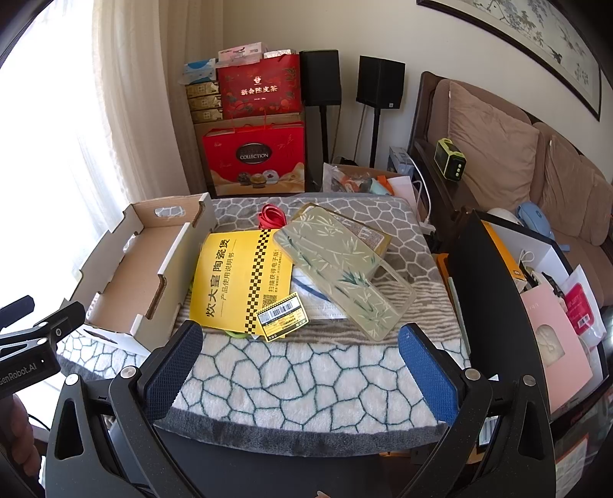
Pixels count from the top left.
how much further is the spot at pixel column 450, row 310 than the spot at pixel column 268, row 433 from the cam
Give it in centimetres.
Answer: 8.9 cm.
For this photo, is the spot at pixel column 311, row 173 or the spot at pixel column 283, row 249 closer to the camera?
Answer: The spot at pixel column 283, row 249.
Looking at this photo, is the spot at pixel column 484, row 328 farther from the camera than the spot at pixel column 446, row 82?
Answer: No.
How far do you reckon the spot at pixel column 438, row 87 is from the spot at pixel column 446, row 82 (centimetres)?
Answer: 5.8 cm.
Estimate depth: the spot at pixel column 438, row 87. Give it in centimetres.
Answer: 70.6 cm.
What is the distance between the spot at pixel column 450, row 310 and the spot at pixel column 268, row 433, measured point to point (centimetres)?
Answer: 25.5 cm.
